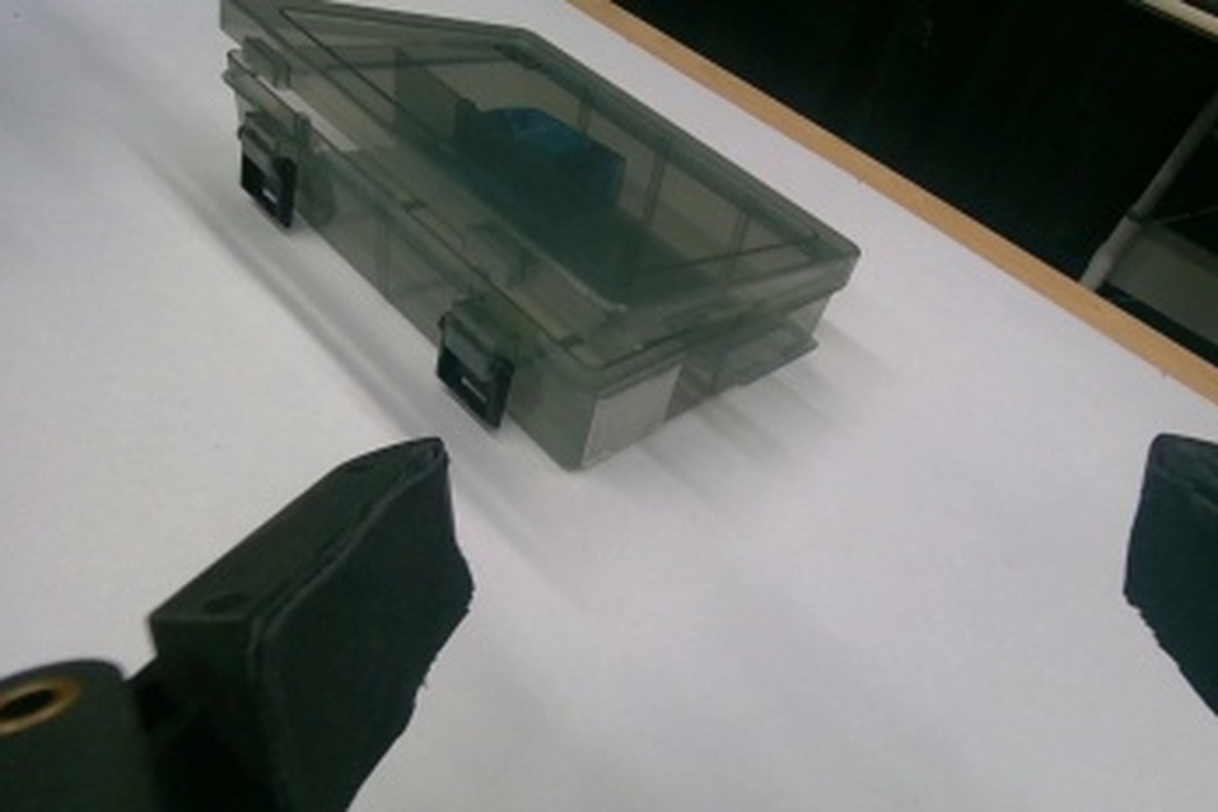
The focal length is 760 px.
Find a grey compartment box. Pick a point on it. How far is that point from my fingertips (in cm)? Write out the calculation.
Where the fingertips would meet: pixel (786, 478), depth ≈ 11.2 cm
Grey compartment box: pixel (663, 320), depth ≈ 20.2 cm
Ahead = object depth − fingertip depth = 20.2 − 11.2 = 9.0 cm
Right of the fingertips ≈ -2.5 cm
Down from the fingertips ≈ -3.5 cm
Total distance = √(ahead² + right² + down²) = √(9.0² + (-2.5)² + (-3.5)²) = 10.0 cm
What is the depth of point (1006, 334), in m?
0.369
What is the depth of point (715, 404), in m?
0.266
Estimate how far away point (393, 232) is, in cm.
23.3
